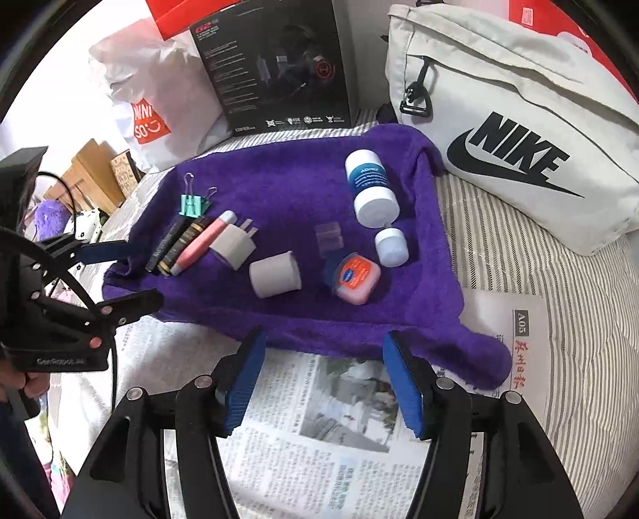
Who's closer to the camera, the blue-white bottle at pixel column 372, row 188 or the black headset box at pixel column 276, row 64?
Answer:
The blue-white bottle
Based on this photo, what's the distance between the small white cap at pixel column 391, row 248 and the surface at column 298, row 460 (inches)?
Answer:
6.4 inches
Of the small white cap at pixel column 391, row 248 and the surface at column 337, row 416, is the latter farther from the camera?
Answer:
No
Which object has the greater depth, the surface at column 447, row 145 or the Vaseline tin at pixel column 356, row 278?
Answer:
The surface at column 447, row 145
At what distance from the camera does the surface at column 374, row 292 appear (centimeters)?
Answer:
17.7 centimeters
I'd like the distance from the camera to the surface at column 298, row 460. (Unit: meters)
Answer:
0.127 meters
